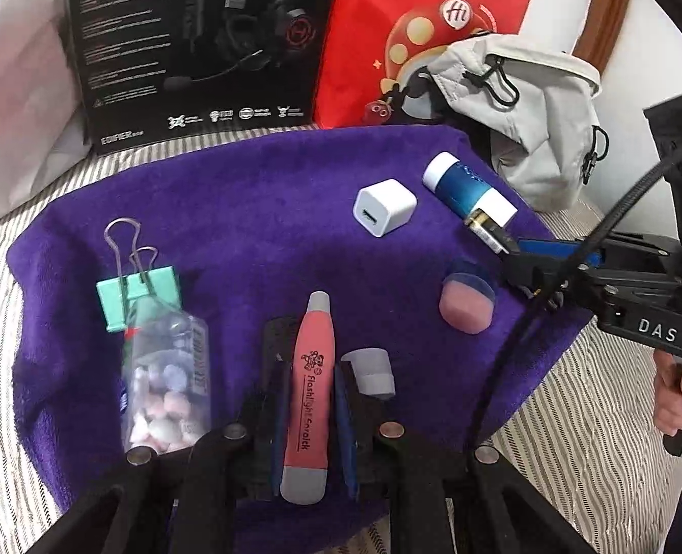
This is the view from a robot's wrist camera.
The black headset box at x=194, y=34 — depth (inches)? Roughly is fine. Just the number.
7
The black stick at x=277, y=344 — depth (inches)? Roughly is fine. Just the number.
5
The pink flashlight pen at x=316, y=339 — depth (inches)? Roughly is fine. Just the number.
5
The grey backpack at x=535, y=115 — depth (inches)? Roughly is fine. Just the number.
9
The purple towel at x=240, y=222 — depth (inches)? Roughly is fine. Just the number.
7
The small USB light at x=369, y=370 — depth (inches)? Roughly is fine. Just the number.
5
